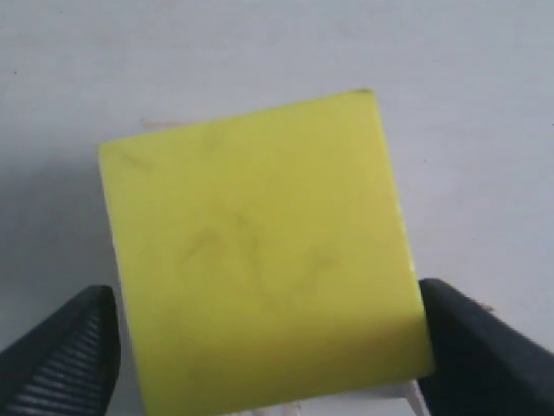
- TCP correction for the yellow cube: right by 0.001 metres; up by 0.017 metres
